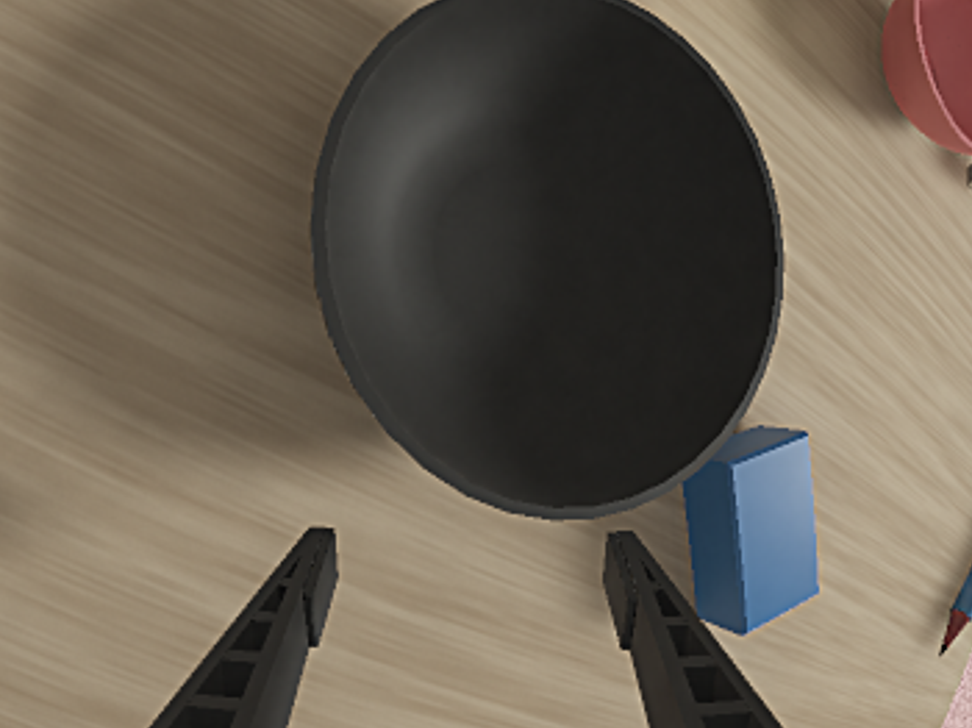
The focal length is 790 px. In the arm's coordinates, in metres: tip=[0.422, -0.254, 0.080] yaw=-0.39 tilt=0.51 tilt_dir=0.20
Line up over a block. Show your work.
Block: pixel (753, 529)
Where the gripper would land: (401, 516)
Gap right in the image ≈ 0.104 m
Gap up in the image ≈ -0.009 m
Image right, in the arm's axes = (cos(yaw), sin(yaw)) = (cos(-0.39), sin(-0.39)) = (0.925, -0.380)
Image up, in the arm's axes = (-sin(yaw), cos(yaw)) = (0.380, 0.925)
Move = gap right * image right + gap up * image up = 0.104 * (0.925, -0.380) + (-0.009) * (0.380, 0.925) = (0.093, -0.048) m
New position = tip + move = (0.422, -0.254) + (0.093, -0.048) = (0.515, -0.302) m
Length of the move = sqrt(0.093^2 + (-0.048)^2) = 0.105 m
Already lined up (within 0.02 m)? 0.105 >= 0.02, so no
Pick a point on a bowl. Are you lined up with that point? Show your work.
Bowl: pixel (548, 248)
Where the gripper would land: (401, 516)
Gap right in the image ≈ 0.042 m
Gap up in the image ≈ 0.072 m
Image right, in the arm's axes = (cos(yaw), sin(yaw)) = (cos(-0.39), sin(-0.39)) = (0.925, -0.380)
Image up, in the arm's axes = (-sin(yaw), cos(yaw)) = (0.380, 0.925)
Move = gap right * image right + gap up * image up = 0.042 * (0.925, -0.380) + 0.072 * (0.380, 0.925) = (0.066, 0.051) m
New position = tip + move = (0.422, -0.254) + (0.066, 0.051) = (0.488, -0.203) m
Length of the move = sqrt(0.066^2 + 0.051^2) = 0.083 m
Lined up (within 0.02 m)? 0.083 >= 0.02, so no
